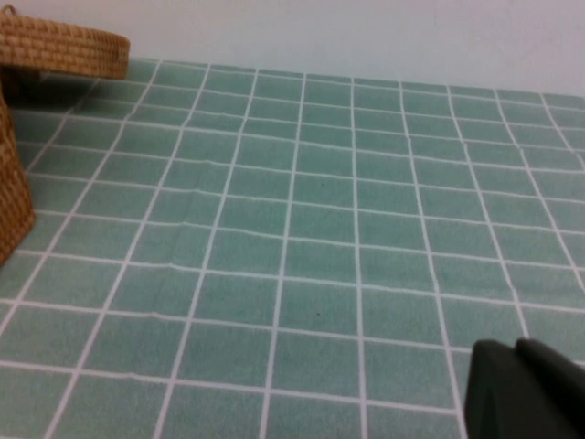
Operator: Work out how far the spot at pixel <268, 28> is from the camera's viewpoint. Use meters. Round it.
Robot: about 0.54 m
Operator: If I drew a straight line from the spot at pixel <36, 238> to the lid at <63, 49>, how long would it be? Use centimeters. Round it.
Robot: about 13 cm
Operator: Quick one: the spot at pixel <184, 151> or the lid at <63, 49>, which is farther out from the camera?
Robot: the spot at pixel <184, 151>
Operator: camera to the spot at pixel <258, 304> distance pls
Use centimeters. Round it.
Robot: about 33 cm
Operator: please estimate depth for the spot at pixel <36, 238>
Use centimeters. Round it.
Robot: about 36 cm
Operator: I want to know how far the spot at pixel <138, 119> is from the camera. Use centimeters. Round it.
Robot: about 48 cm
